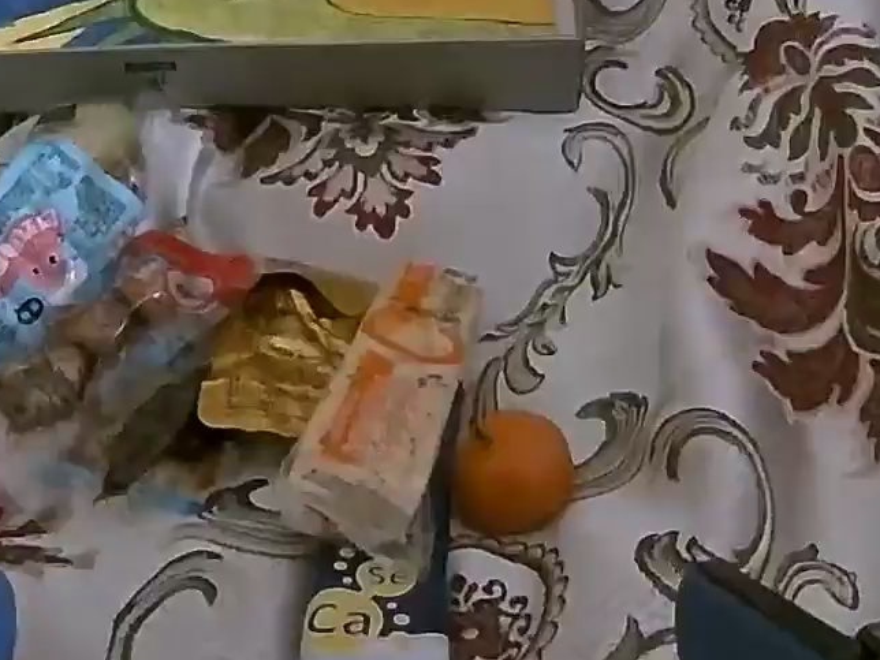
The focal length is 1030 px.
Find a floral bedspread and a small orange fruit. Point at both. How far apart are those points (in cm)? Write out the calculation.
Floral bedspread: pixel (879, 66), depth ≈ 31.7 cm
Small orange fruit: pixel (513, 469), depth ≈ 28.5 cm
Gap across the image ≈ 19.2 cm
Depth gap = 31.7 − 28.5 = 3.2 cm
Total distance = √(gap across the image² + depth gap²) = √(19.2² + 3.2²) = 19.5 cm
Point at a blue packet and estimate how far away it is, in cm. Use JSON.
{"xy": [18, 258], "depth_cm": 37.5}
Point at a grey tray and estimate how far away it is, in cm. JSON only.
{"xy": [224, 92], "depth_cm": 42.6}
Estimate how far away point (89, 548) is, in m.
0.285
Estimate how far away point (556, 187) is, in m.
0.394
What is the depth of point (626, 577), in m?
0.240
